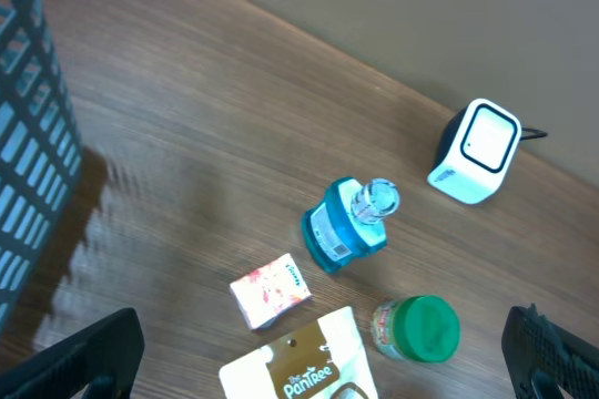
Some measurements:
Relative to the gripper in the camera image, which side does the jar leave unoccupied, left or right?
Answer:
Left
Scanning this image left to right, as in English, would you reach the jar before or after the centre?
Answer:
After
